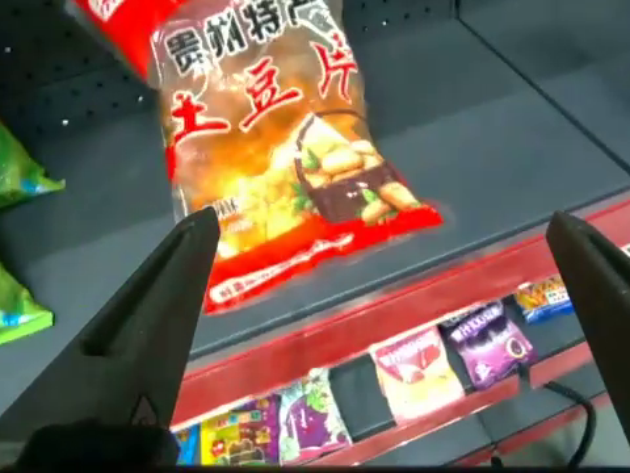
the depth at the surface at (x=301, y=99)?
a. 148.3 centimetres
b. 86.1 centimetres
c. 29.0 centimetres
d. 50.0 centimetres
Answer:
c. 29.0 centimetres
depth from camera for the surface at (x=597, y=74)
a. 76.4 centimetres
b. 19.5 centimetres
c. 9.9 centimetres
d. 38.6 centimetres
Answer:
d. 38.6 centimetres
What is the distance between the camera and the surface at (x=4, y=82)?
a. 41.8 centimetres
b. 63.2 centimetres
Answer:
a. 41.8 centimetres
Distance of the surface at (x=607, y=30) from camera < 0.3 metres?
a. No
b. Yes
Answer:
a. No
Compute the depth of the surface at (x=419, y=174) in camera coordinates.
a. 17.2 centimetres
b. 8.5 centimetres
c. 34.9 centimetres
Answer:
c. 34.9 centimetres
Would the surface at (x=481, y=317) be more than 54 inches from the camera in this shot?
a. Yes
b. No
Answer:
b. No
